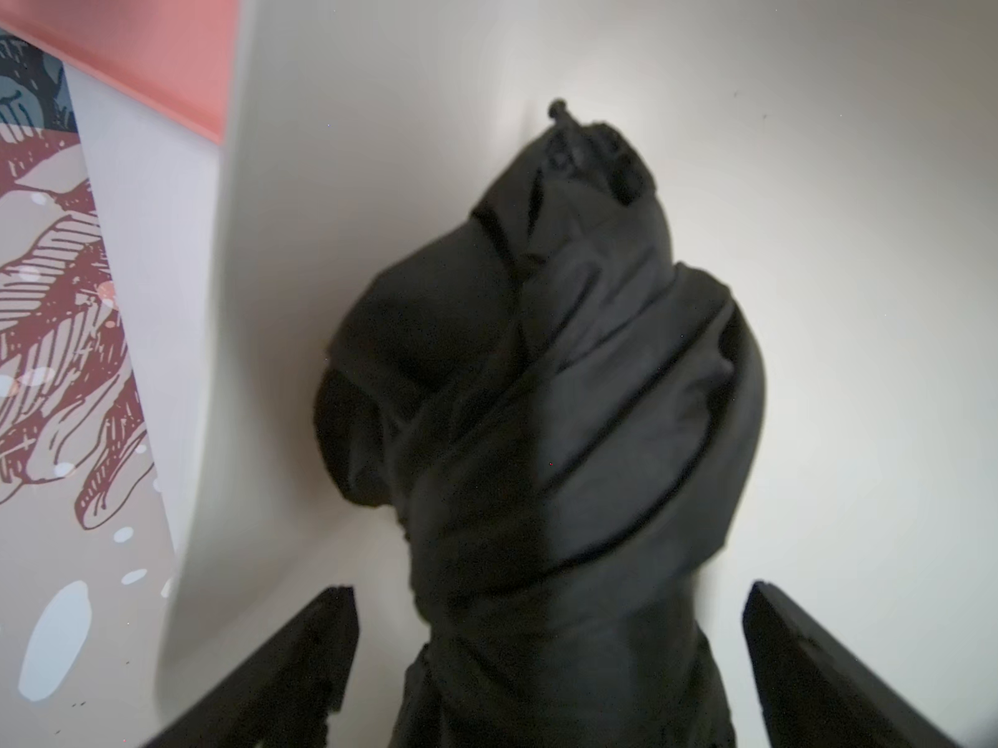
> Along the gripper's pointing direction, would the pink tray at [156, 48] lie beyond a 100 mm advance? Format: JSON
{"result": true}
> As the gripper's camera sees it, which way, up or down, to aim at the pink tray at [156, 48]? Format: JSON
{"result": "up"}
> lateral delta fingertips to the pink tray at [156, 48]
(Unit: millimetres) Format: JSON Positive means left.
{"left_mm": 151}
